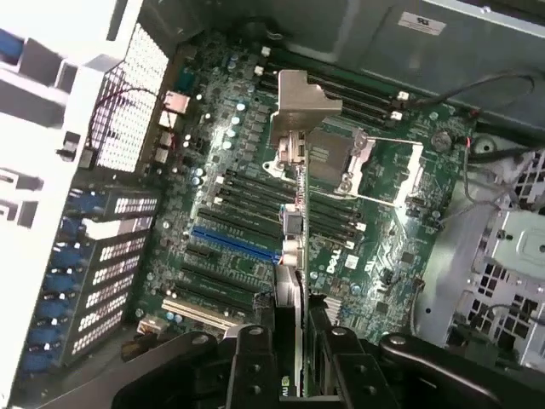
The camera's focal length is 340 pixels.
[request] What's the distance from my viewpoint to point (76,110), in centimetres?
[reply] 20.7 centimetres
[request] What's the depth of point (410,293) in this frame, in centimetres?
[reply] 34.9 centimetres
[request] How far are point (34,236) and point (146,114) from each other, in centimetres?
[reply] 14.6 centimetres
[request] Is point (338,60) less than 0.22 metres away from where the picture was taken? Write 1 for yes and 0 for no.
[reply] 0
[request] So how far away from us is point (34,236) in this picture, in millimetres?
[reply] 209 millimetres
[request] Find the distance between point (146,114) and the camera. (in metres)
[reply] 0.306 metres
